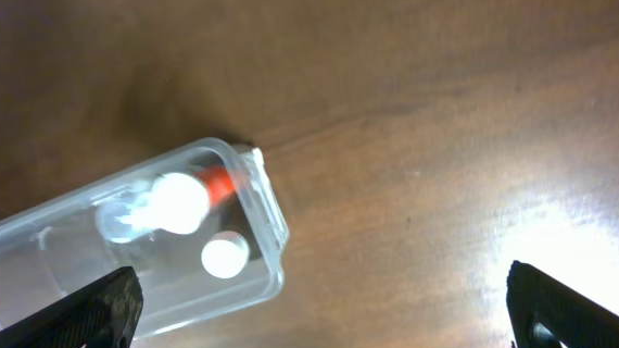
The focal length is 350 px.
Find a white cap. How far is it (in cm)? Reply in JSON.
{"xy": [225, 250], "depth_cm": 25.5}
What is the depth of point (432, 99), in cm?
33.3
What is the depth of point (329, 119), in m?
0.347
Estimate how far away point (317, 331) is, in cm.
37.8
